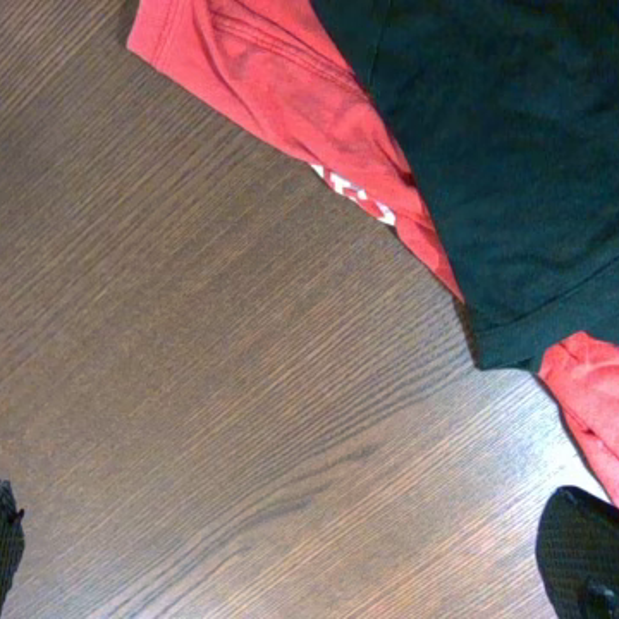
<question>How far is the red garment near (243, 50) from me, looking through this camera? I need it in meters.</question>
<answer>0.286 m</answer>
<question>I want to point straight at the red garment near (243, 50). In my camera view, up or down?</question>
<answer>Up</answer>
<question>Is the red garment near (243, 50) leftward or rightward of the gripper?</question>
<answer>Left</answer>
